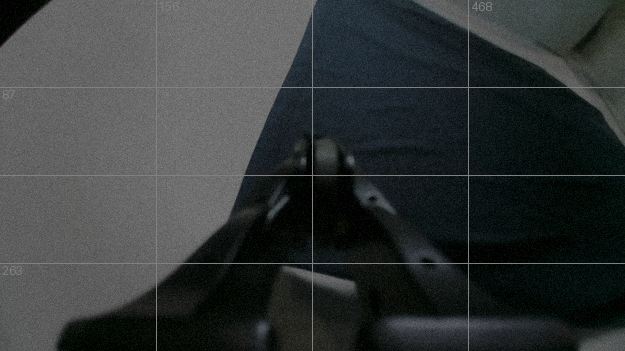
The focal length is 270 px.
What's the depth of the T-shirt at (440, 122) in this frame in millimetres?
353 mm
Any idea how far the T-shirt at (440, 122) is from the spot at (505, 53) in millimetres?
396 mm
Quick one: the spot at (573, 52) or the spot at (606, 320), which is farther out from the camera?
the spot at (573, 52)
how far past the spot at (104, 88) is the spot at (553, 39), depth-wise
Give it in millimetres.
462 mm
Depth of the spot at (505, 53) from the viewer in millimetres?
582 mm
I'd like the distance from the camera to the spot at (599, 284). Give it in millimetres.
269 mm
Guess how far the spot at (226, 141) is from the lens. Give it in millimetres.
234 mm
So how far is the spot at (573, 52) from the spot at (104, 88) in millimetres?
1111 mm
